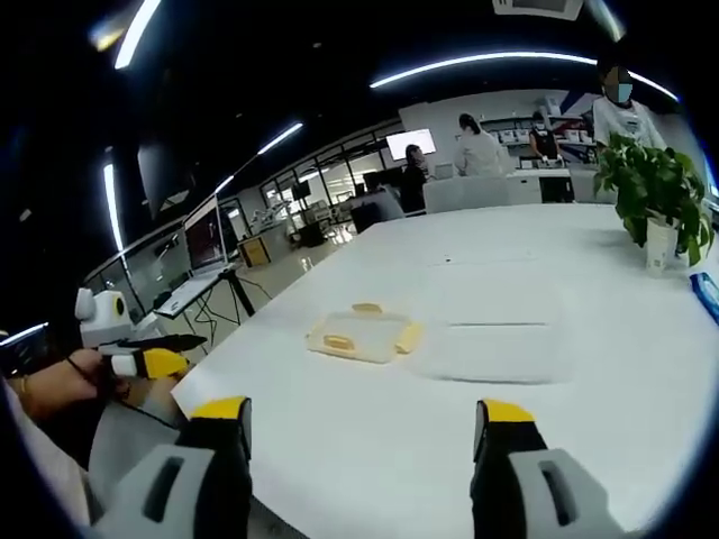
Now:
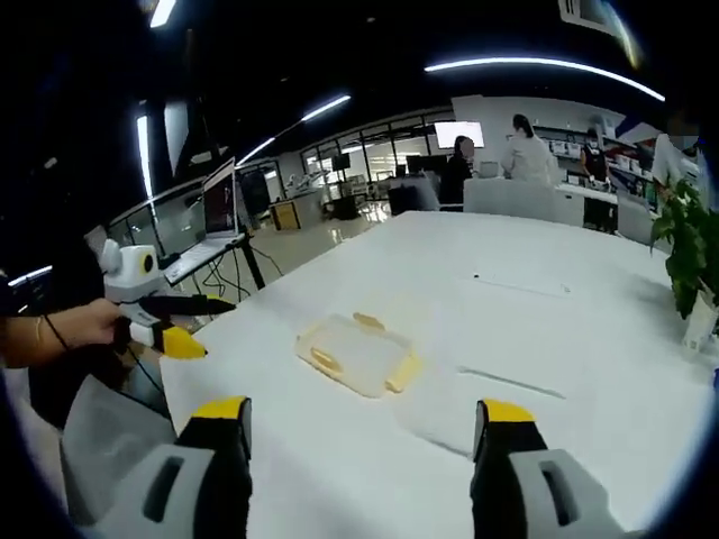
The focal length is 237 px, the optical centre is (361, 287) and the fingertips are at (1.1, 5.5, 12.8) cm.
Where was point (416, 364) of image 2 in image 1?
[417, 330]
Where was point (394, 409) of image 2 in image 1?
[407, 365]
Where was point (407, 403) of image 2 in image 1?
[417, 359]
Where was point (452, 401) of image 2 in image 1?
[453, 348]
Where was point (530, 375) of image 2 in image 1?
[512, 317]
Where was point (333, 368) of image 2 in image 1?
[347, 348]
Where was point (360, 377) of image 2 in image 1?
[372, 349]
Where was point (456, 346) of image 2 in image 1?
[445, 311]
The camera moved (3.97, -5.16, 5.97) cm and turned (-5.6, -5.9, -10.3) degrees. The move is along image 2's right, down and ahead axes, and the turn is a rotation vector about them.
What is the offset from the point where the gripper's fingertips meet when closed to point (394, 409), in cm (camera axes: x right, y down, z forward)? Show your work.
In image 1: (407, 365)
Lens distortion: too large to triangulate
Depth ≈ 24.3 cm
Right of the camera ≈ 3.8 cm
Down from the camera ≈ 14.0 cm
Offset = (right, down, depth) − fingertips = (3.8, 14.0, 24.3) − (1.1, 5.5, 12.8) = (2.7, 8.5, 11.5) cm
Is that point where the fingertips would close? no
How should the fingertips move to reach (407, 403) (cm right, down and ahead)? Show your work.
In image 1: (417, 359)
Lens distortion: too large to triangulate
Depth ≈ 24.5 cm
Right of the camera ≈ 5.2 cm
Down from the camera ≈ 13.4 cm
Offset = (right, down, depth) − fingertips = (5.2, 13.4, 24.5) − (1.1, 5.5, 12.8) = (4.1, 7.9, 11.7) cm
Is that point where the fingertips would close? no
